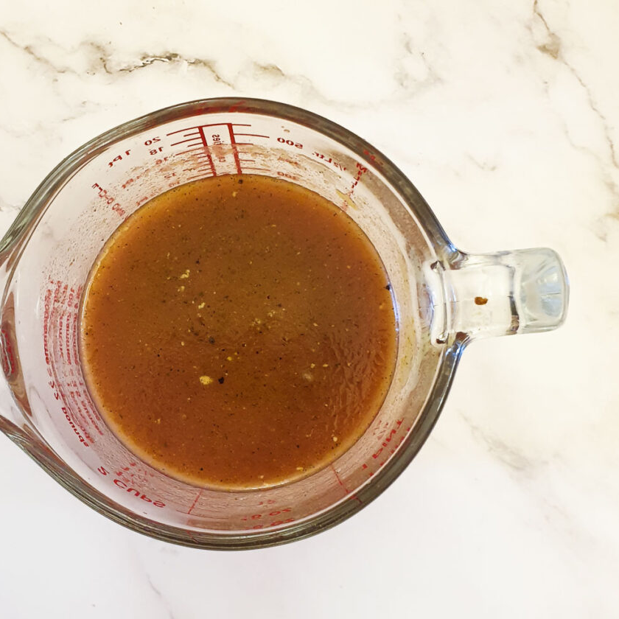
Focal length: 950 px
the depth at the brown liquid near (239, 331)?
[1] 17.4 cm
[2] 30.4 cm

2

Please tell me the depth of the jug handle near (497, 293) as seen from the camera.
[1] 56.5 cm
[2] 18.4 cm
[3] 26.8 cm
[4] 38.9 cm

3

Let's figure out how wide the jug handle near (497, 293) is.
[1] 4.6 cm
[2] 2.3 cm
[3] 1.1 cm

2

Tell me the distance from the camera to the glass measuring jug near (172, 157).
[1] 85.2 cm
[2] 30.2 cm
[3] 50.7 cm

2

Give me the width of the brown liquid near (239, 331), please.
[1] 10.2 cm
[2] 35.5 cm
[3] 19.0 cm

1

